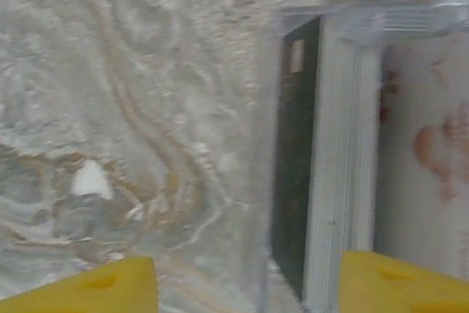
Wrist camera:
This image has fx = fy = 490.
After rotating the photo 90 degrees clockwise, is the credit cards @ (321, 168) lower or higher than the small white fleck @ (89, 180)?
Lower.
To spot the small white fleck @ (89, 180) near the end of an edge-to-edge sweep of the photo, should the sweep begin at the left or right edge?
Right.
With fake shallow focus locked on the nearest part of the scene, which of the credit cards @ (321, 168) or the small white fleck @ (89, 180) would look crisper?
The credit cards.
